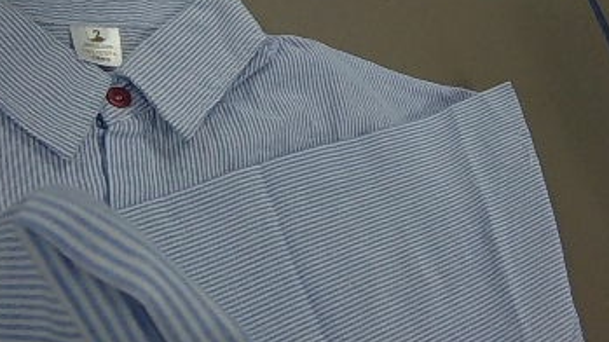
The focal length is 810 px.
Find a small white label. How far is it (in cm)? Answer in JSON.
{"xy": [96, 44], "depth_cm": 42.4}
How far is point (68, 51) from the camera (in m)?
0.410
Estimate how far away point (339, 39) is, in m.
0.514
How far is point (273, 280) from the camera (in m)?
0.400
